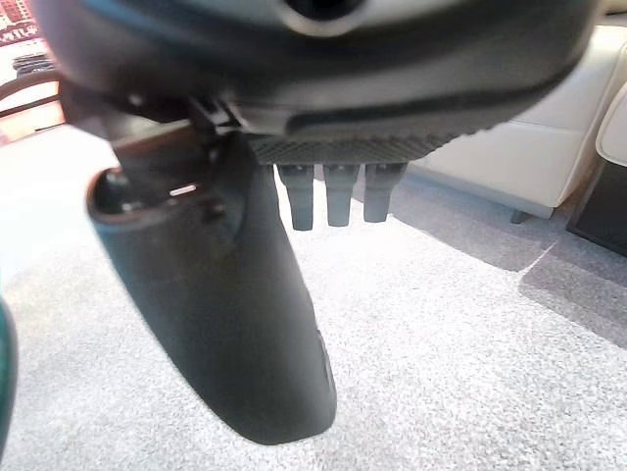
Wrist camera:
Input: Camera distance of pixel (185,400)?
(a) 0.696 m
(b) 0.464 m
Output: b
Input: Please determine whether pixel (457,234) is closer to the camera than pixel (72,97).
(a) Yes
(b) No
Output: b
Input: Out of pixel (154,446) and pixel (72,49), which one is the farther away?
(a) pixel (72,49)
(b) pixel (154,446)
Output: b
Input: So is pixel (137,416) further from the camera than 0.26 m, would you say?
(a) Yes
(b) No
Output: a
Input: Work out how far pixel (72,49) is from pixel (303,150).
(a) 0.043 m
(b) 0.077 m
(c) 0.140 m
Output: a
